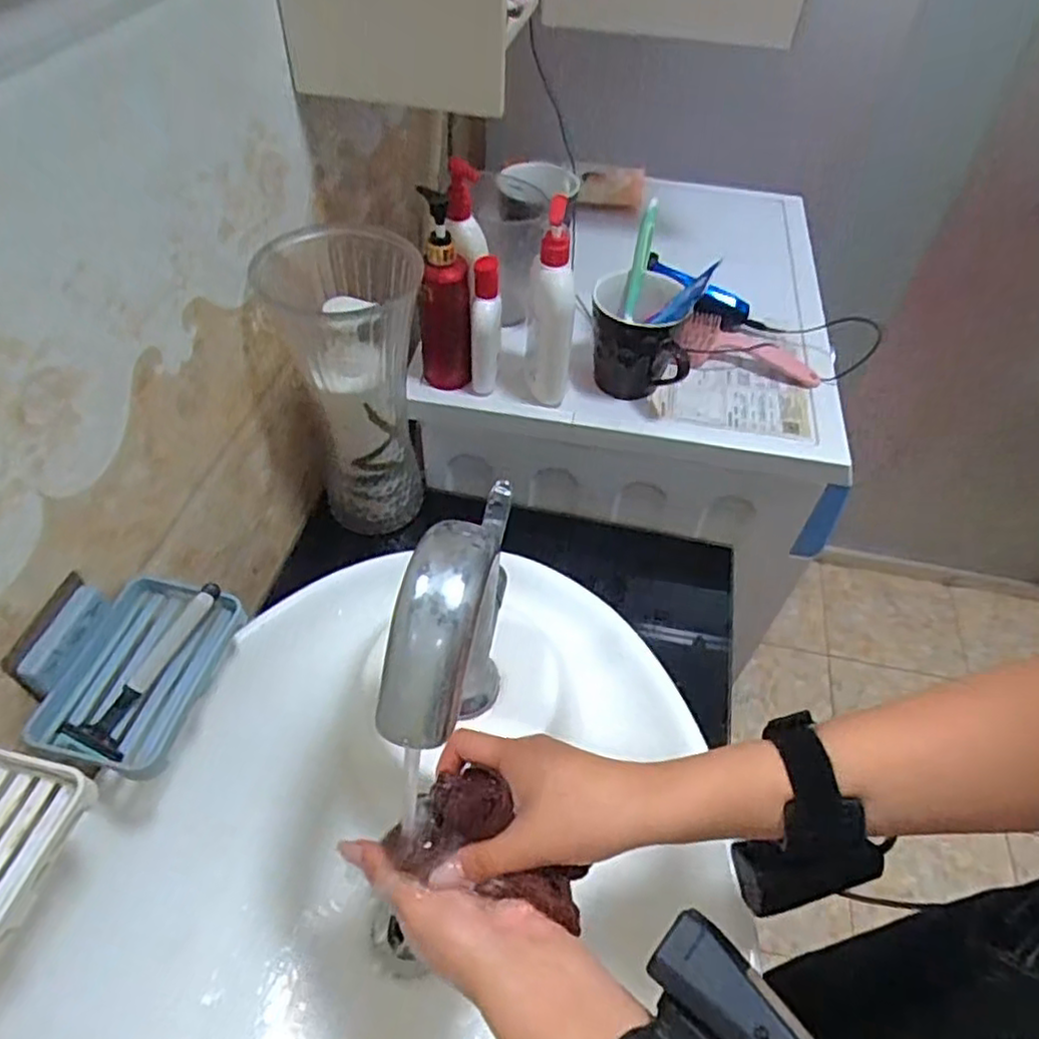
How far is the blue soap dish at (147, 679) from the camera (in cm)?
44.4
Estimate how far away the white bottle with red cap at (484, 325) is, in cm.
69.3
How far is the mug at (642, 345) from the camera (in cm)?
72.5
